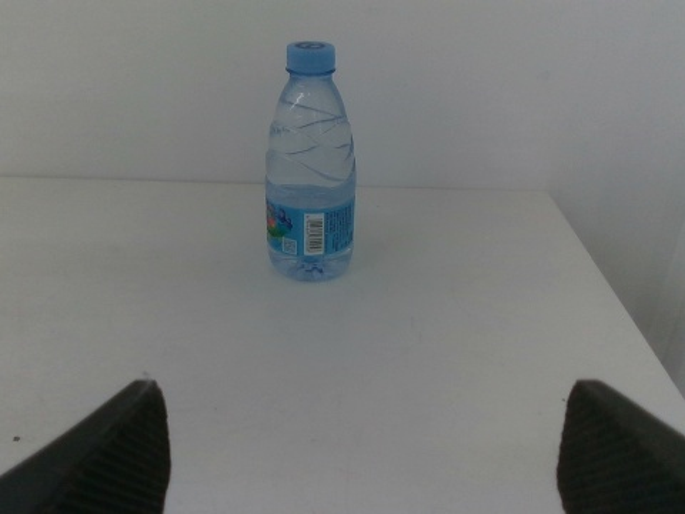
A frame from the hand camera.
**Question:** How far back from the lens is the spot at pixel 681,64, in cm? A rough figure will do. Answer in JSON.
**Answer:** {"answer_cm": 59}

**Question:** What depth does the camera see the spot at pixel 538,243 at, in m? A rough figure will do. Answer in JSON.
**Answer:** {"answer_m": 0.55}

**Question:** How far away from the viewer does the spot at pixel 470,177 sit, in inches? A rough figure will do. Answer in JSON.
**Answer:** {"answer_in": 25}

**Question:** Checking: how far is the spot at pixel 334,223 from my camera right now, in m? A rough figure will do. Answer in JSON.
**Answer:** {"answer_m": 0.46}

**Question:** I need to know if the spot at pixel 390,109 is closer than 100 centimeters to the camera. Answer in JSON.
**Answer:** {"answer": true}

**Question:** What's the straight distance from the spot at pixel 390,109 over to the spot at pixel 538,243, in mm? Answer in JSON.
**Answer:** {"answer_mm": 182}

